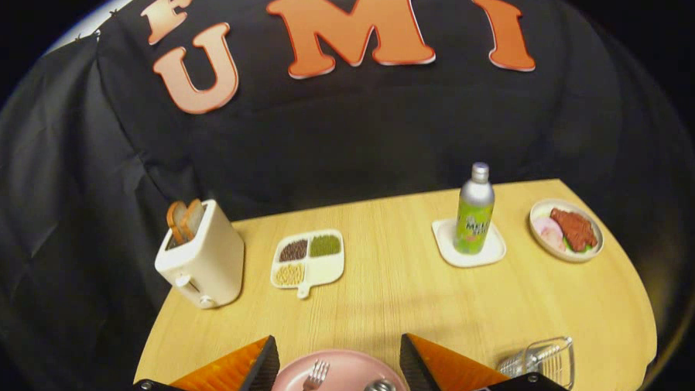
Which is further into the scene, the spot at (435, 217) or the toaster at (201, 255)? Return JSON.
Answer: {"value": "spot at (435, 217)"}
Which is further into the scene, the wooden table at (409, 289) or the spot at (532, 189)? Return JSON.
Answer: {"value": "spot at (532, 189)"}
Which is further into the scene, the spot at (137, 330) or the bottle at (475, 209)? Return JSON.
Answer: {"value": "spot at (137, 330)"}
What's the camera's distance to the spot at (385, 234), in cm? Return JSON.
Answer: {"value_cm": 54.7}
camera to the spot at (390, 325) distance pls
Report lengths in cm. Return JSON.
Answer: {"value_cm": 34.8}
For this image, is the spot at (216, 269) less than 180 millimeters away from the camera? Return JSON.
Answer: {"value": false}
